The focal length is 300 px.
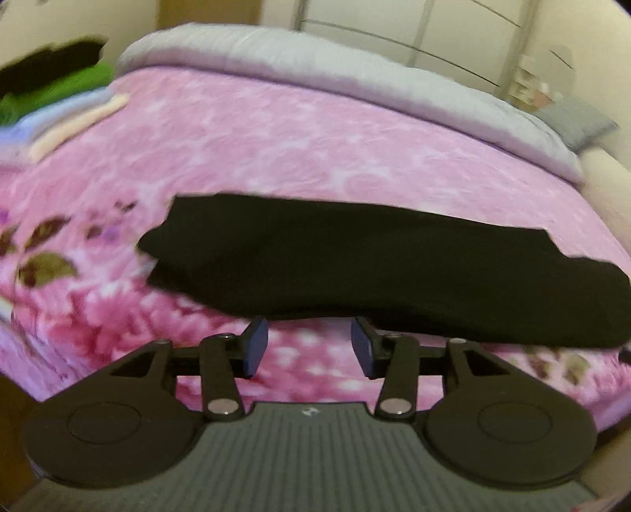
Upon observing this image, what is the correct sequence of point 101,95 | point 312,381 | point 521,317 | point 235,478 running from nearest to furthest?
1. point 235,478
2. point 312,381
3. point 521,317
4. point 101,95

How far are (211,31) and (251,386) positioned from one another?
107.6 cm

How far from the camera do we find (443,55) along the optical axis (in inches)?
61.55

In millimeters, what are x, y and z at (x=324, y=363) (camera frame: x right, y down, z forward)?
(14, 81, 230)

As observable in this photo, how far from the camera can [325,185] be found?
42.3cm

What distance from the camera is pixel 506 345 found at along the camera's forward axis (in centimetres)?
27.8

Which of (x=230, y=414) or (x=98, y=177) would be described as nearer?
(x=230, y=414)

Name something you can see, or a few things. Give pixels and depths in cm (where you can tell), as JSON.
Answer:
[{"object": "black garment", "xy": [375, 268]}, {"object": "pink floral bedspread", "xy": [245, 149], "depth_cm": 45.9}, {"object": "grey rolled duvet", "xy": [315, 66], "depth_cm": 75.5}]

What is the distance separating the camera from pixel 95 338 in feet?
0.66

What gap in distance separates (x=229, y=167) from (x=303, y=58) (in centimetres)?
59.4

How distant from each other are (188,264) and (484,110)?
1.05 meters

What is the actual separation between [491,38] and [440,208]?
2057 mm

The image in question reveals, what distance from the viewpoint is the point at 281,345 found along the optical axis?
0.771ft

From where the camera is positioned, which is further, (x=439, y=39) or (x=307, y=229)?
(x=439, y=39)

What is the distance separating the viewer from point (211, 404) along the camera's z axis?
0.06 metres

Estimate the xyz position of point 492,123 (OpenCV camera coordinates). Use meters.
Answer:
(0.631, -0.473, 0.795)

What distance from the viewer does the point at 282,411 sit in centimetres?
6.3

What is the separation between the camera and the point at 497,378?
0.07 m
